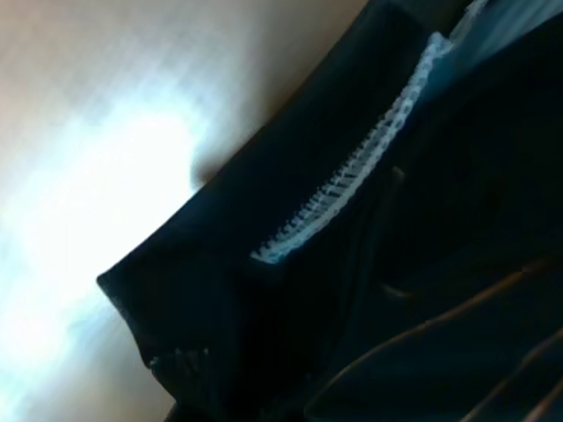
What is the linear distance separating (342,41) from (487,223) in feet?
0.15

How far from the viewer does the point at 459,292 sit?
0.10 m

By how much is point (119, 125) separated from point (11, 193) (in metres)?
0.03

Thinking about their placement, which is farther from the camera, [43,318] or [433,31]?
[43,318]

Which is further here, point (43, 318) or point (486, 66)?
point (43, 318)

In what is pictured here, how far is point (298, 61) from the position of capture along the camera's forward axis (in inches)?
3.66

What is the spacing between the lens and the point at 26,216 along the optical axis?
106mm

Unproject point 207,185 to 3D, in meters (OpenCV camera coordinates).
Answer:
(-0.015, -0.005, 0.099)

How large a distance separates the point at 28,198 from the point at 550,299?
112mm

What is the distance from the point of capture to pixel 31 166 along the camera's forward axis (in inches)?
4.02

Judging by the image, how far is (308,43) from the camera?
0.09 meters

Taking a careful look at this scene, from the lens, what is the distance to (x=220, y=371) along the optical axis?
87 millimetres

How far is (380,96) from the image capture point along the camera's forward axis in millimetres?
89

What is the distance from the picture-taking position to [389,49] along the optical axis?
8.7cm

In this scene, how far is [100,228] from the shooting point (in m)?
0.11

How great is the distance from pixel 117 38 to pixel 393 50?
0.05 m

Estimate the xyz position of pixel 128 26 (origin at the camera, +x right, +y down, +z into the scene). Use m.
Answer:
(-0.029, -0.035, 0.091)

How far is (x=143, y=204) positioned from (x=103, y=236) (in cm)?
1.3

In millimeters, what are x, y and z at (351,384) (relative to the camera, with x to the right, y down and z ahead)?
(14, 37, 106)

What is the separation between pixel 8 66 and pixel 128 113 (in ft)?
0.09

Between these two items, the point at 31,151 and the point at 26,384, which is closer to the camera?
the point at 31,151
